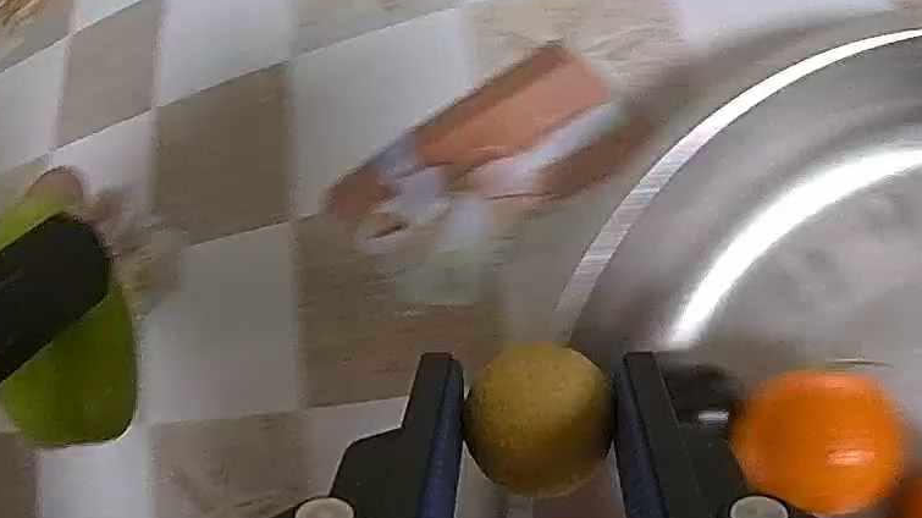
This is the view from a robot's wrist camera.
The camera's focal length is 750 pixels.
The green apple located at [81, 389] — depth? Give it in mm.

125

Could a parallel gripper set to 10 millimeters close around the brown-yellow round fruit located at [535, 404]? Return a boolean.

false

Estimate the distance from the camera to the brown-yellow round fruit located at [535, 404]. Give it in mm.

111

